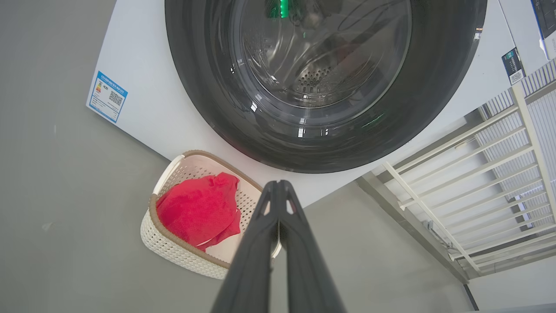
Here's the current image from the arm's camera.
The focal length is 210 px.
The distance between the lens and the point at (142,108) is 47 cm.
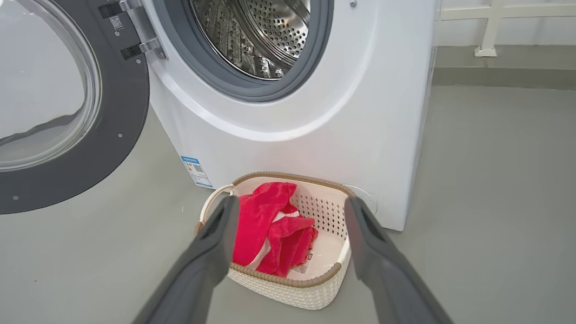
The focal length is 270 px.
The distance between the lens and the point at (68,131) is 49 cm.
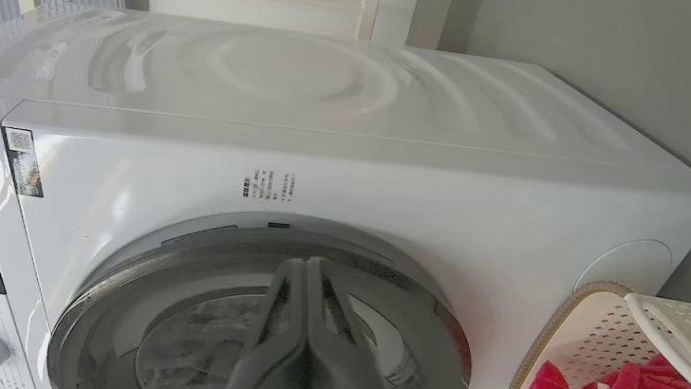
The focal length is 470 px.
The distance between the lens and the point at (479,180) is 46 cm.
